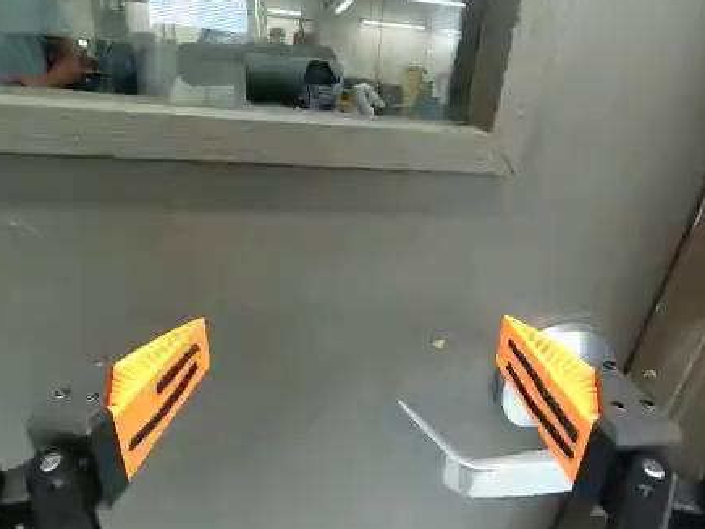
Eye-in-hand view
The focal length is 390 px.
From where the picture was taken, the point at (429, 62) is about 19.5 centimeters away.
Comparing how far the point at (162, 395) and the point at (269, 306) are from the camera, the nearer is the point at (162, 395).
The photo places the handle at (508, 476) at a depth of 21.5 centimeters.
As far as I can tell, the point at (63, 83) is 16.9 centimeters from the camera.
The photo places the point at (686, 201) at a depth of 24.4 centimeters.
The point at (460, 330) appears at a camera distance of 25.8 centimeters.
